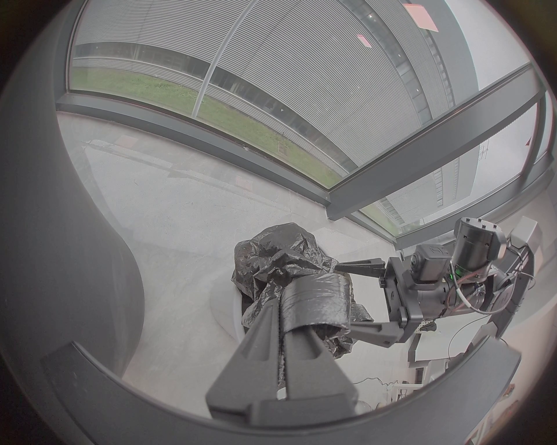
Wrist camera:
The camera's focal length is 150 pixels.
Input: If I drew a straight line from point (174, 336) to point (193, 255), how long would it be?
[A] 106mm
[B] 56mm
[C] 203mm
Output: C
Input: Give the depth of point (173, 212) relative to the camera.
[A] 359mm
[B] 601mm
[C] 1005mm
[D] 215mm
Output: A
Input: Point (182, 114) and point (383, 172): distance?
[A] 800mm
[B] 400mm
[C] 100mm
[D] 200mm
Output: A
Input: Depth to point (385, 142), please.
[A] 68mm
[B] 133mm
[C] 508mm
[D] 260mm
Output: C
